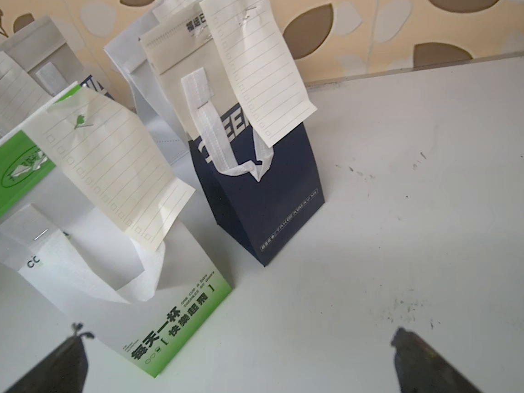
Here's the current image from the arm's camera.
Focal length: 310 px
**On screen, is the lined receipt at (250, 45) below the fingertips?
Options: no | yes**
no

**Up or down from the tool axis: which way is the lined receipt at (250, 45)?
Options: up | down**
up

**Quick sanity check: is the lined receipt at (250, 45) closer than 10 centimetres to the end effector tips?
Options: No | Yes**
No

